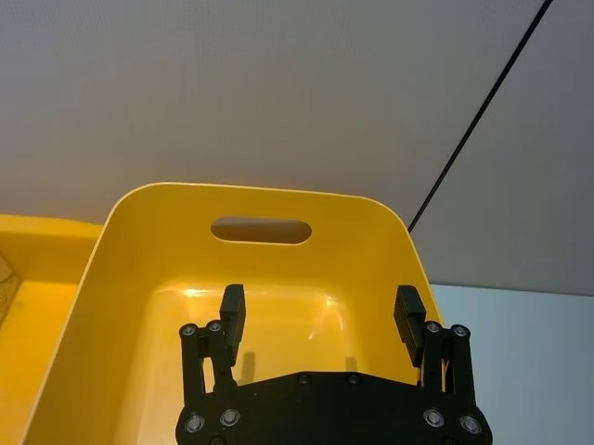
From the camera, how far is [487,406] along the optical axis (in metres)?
0.320

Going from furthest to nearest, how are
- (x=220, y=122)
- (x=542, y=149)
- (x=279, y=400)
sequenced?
(x=542, y=149), (x=220, y=122), (x=279, y=400)

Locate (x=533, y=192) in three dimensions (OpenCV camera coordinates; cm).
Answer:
(18.8, -2.4, 29.1)

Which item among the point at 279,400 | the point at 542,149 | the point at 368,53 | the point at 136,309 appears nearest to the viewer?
the point at 279,400

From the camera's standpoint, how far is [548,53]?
0.206 m

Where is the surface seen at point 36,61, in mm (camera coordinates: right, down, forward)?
(-148, -91, 204)

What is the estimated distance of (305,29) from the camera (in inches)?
7.66

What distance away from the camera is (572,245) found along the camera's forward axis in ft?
1.129

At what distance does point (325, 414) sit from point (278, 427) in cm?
1.4

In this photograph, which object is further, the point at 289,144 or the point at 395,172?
the point at 395,172

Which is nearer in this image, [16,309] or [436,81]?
[436,81]

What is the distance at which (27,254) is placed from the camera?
278 millimetres

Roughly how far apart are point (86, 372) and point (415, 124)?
0.248 metres

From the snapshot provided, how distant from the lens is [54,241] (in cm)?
26.8

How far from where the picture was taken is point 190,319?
0.311 m

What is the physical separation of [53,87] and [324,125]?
0.546 ft

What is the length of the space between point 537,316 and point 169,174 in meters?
0.398

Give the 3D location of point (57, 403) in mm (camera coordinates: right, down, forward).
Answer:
(-113, 85, 169)

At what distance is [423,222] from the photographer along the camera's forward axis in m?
0.318

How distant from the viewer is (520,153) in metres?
0.261

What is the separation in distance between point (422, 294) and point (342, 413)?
149 mm

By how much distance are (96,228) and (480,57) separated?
284mm

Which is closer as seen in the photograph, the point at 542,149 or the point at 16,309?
the point at 542,149
